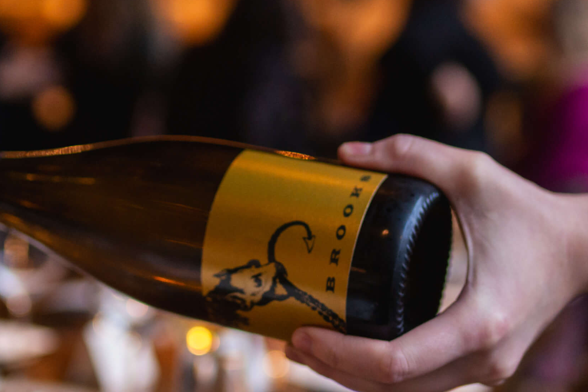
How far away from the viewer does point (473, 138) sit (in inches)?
145

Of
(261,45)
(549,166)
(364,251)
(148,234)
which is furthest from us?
(549,166)

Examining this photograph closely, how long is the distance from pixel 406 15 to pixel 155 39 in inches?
33.1

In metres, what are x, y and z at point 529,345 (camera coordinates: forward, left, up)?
(0.65, -0.13, -0.09)

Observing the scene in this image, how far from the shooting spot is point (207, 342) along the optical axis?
1.24 meters

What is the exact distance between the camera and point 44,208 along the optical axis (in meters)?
0.82

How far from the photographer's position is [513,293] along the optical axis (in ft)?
2.04

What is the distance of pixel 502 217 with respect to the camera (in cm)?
63

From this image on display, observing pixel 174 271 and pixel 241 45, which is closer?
pixel 174 271

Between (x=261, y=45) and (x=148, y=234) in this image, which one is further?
(x=261, y=45)

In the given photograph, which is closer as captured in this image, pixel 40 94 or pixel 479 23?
pixel 40 94

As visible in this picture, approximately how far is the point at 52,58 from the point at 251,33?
3.70ft

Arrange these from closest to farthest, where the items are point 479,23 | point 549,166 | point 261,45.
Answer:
point 261,45 < point 549,166 < point 479,23

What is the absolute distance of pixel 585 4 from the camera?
13.4 feet

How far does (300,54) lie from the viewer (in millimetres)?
3699

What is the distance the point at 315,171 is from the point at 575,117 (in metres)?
3.60

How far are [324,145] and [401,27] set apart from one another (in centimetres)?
81

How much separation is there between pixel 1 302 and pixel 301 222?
1.35 metres

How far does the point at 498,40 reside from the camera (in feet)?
21.4

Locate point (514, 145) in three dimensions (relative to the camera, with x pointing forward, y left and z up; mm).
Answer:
(5835, -1114, 255)

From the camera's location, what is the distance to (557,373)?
14.5 feet

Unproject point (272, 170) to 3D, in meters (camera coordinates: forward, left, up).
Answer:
(0.65, 0.01, 0.01)

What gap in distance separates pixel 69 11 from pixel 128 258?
6.51m
